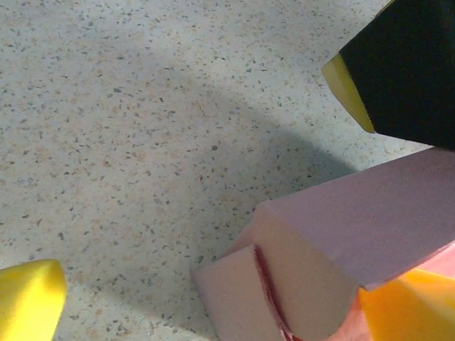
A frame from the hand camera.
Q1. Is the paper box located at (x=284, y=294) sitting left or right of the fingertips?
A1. right

